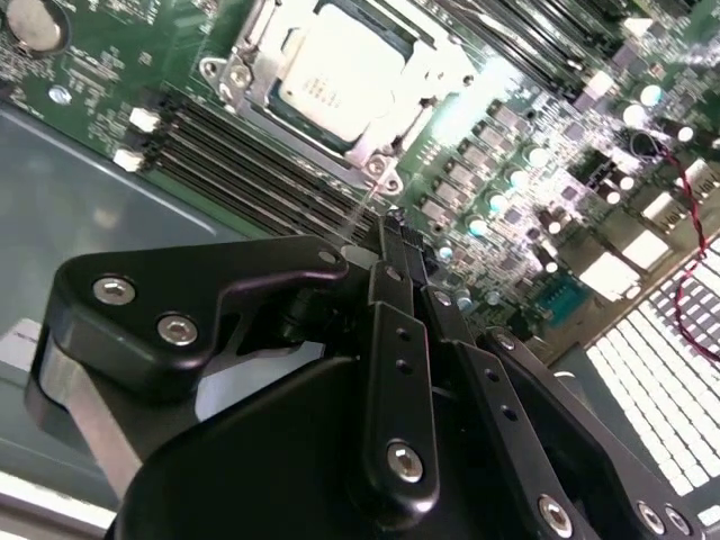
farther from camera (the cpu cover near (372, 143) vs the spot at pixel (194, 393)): the cpu cover near (372, 143)
